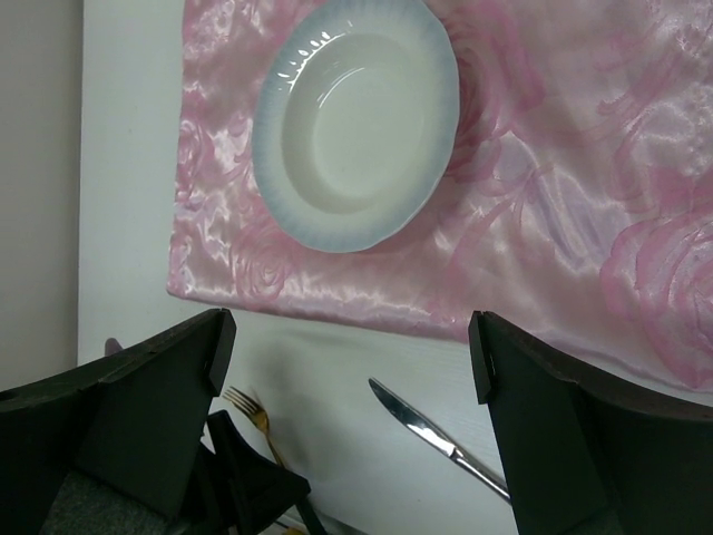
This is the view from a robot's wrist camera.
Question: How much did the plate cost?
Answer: Can't tell from the photo.

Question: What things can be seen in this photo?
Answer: A plate, a shiny pink floral cloth, a knife, a gold-coloured fork, a white surface and dark gripper parts.

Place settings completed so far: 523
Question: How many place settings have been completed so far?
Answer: 523 place settings

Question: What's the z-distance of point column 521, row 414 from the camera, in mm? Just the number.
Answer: 107

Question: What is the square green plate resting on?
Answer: The plate is not square and green but rounded and white with a pale blue rim, and it rests on a shiny pink cloth.

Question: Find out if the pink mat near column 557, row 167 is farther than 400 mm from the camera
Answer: no

